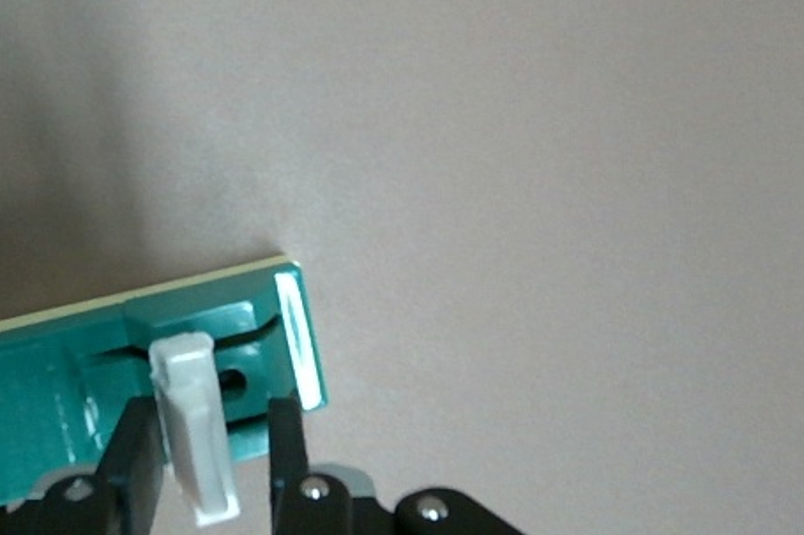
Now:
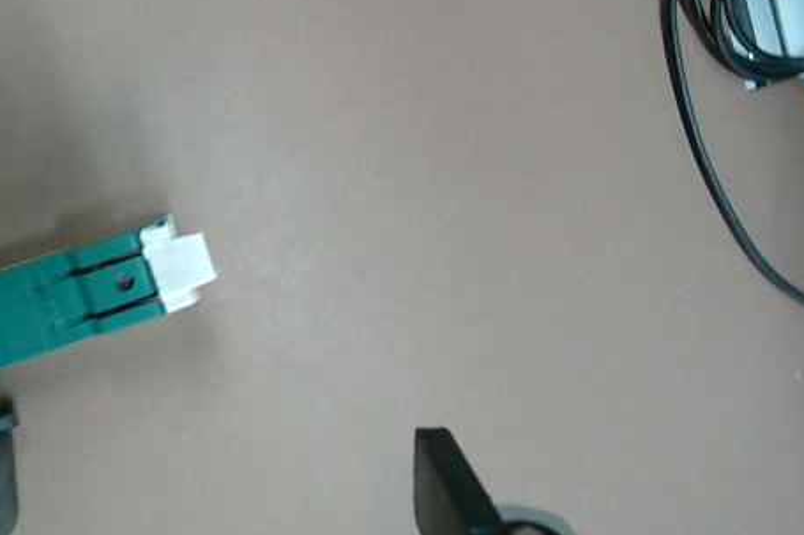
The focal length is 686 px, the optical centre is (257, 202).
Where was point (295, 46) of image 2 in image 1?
[505, 13]
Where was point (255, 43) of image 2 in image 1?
[445, 0]
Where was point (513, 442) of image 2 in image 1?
out of view
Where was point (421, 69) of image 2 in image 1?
[681, 72]
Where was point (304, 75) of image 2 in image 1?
[513, 59]
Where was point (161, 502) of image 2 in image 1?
out of view
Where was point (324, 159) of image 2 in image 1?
[528, 194]
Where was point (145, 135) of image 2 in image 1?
[262, 126]
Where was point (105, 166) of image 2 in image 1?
[192, 170]
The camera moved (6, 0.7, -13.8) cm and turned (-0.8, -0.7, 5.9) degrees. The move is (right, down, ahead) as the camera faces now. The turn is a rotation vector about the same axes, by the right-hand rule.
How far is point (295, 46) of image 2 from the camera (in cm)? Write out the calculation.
In image 1: (505, 13)
Lens distortion: small
Corrected for the turn = (505, 13) rotated by (0.8, 0.7, -5.9) degrees = (494, -23)
Disparity in x = 494 − 295 = 199 px
Pixels from centre = 494 − 257 = 237 px
Depth = (focal length × move right − pixels from centre × move ahead) / disparity = (686 × 6 − 237 × (-13.8)) / 199 = (4116 − (-3270.6)) / 199 = 7386.6 / 199 = 37.1 cm
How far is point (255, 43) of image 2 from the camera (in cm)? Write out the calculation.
In image 1: (445, 0)
Lens distortion: small
Corrected for the turn = (445, 0) rotated by (0.8, 0.7, -5.9) degrees = (432, -30)
Disparity in x = 432 − 255 = 177 px
Pixels from centre = 432 − 257 = 175 px
Depth = (focal length × move right − pixels from centre × move ahead) / disparity = (686 × 6 − 175 × (-13.8)) / 177 = (4116 − (-2415)) / 177 = 6531 / 177 = 36.9 cm
